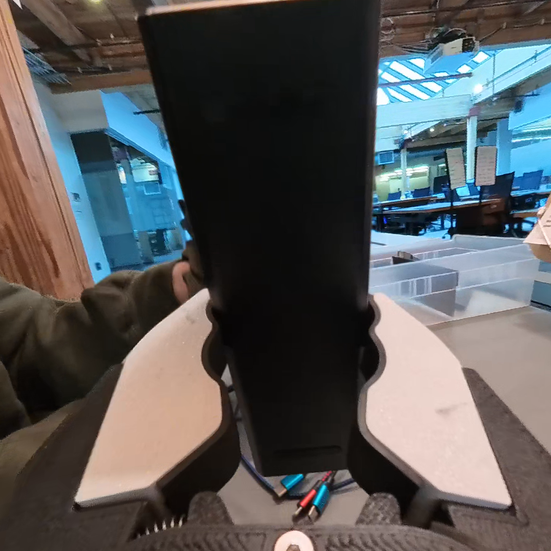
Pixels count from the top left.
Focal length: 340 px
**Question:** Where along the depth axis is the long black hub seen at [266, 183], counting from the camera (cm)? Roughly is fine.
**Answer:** 9 cm

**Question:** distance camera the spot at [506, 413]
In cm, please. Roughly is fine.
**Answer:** 7 cm

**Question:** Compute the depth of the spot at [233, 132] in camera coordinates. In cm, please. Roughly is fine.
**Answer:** 9 cm

